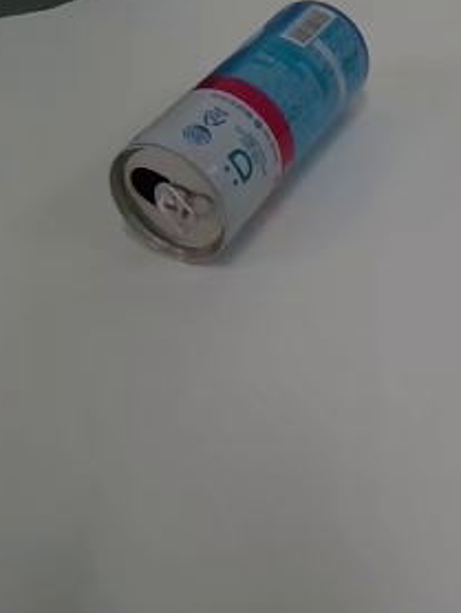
the spot at (140, 495) depth (cm): 27
the spot at (230, 259) depth (cm): 34
the spot at (347, 600) depth (cm): 23
the spot at (272, 472) depth (cm): 27
the spot at (426, 51) depth (cm): 45
the spot at (56, 93) depth (cm): 44
